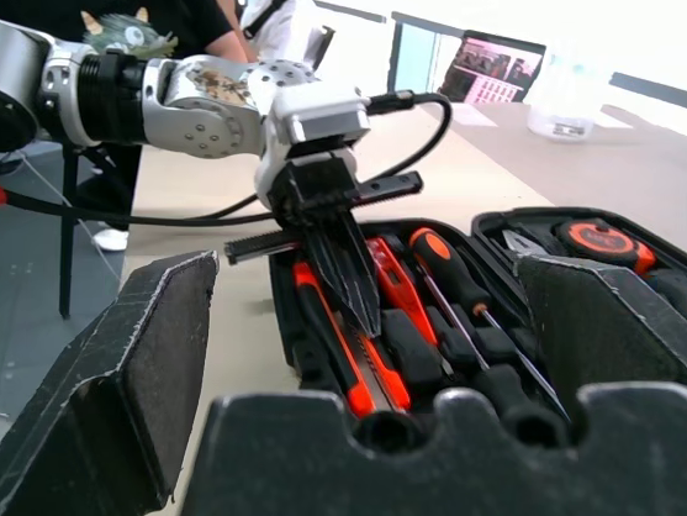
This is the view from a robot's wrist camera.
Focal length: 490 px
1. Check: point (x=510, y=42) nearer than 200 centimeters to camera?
yes
